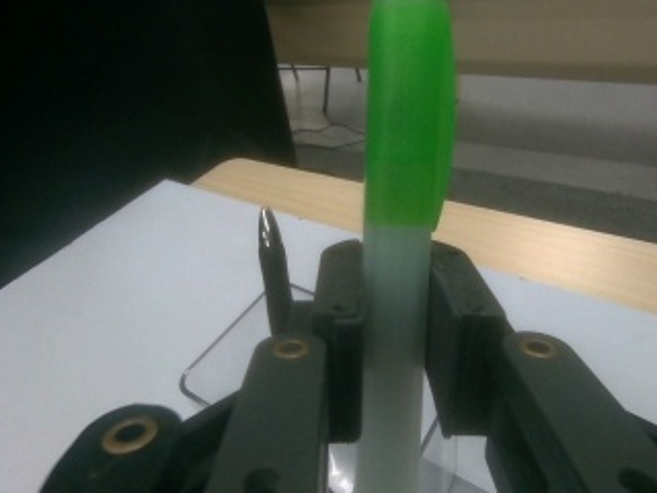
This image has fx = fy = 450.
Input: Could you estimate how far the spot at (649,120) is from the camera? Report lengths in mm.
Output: around 1718 mm
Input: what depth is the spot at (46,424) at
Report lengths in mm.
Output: around 287 mm
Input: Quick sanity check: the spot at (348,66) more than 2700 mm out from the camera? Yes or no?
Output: no
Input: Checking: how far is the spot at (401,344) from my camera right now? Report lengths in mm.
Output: around 86 mm
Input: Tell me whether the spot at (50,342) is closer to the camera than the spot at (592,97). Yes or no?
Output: yes
